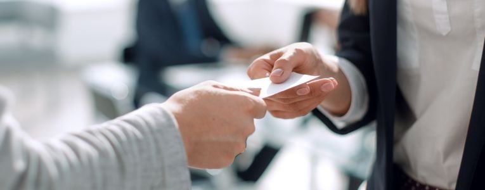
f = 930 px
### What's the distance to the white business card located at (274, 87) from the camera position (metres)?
0.859 metres.

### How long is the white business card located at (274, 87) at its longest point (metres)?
0.083 metres.

